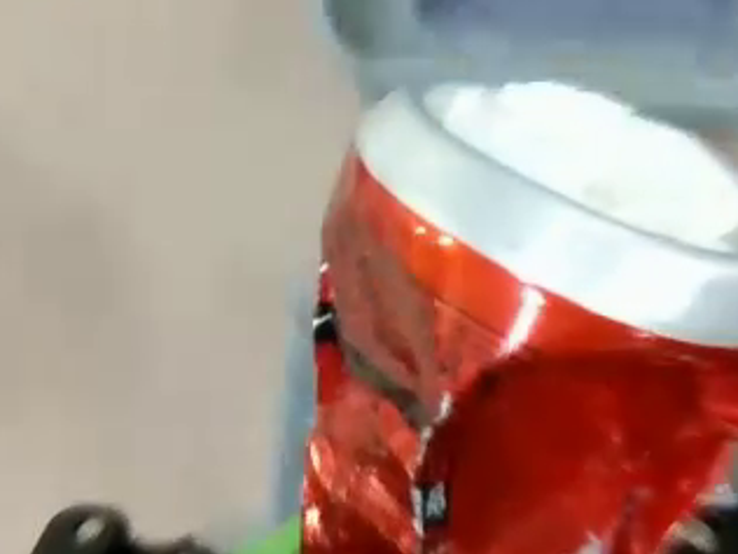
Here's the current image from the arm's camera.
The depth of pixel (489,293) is 8.9 centimeters.
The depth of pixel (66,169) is 46.0 centimeters.
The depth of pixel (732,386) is 9.4 centimeters.
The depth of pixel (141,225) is 45.0 centimeters.
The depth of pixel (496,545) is 9.3 centimeters.
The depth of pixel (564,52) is 39.6 centimeters.
